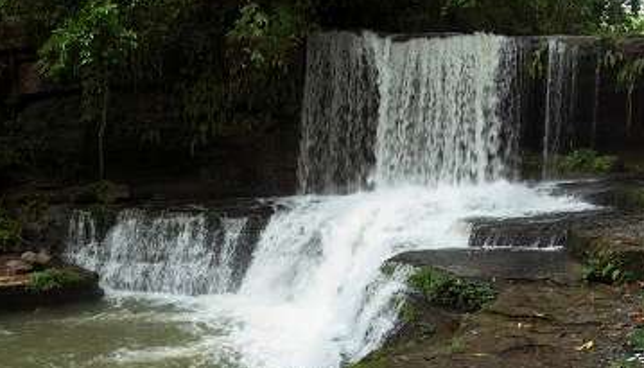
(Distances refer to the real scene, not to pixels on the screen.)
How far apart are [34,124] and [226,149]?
312cm

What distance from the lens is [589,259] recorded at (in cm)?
714

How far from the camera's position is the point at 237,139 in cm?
1366

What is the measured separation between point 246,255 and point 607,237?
16.1ft

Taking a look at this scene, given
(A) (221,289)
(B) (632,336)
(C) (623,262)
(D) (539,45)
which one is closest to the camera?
(B) (632,336)

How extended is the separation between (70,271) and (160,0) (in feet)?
12.9

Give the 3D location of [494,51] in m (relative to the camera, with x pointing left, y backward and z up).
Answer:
(-2.73, -12.91, 2.10)

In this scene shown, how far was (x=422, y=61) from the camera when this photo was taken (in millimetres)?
13196

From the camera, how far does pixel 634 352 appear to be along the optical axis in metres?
4.96

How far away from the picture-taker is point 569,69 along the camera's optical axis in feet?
42.4

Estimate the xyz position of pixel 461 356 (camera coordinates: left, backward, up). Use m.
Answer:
(-0.88, -5.08, -1.08)

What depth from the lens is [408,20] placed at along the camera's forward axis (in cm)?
1543

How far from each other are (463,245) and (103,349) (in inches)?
156

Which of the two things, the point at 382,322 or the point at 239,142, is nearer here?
the point at 382,322

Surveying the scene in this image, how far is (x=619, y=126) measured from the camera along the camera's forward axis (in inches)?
520

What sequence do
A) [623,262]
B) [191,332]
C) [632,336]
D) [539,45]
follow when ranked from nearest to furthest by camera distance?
1. [632,336]
2. [623,262]
3. [191,332]
4. [539,45]

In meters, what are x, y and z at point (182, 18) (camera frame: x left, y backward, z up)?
(2.16, -12.47, 2.55)

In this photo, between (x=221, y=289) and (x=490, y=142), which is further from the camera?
(x=490, y=142)

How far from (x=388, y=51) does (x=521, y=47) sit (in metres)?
2.12

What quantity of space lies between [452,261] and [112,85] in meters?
7.35

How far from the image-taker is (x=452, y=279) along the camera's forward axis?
22.5 feet

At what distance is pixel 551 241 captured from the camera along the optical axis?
8295 millimetres

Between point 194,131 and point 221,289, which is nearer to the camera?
point 221,289
